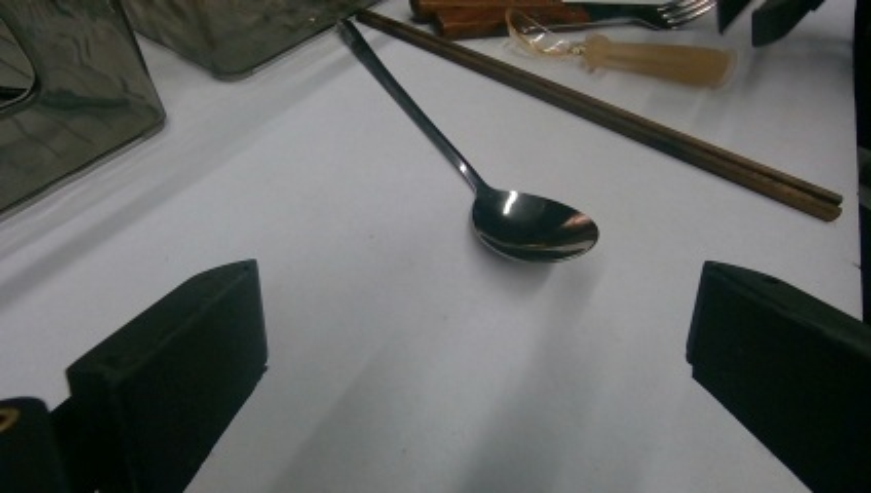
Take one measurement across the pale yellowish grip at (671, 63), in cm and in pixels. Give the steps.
Actual span ≈ 7.9 cm
Endpoints: (585, 53), (730, 70)
Span in pixels = √((730 − 585)² + (70 − 53)²) = 146 px
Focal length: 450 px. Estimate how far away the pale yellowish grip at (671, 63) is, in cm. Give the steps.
Depth = focal length × actual span ÷ span in pixels = 450 × 7.9 ÷ 146 = 24.3 cm
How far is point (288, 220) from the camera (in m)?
0.16
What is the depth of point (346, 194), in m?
0.17
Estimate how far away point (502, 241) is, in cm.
15.2
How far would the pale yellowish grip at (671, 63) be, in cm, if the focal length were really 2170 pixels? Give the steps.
Depth = focal length × actual span ÷ span in pixels = 2170 × 7.9 ÷ 146 = 117.4 cm
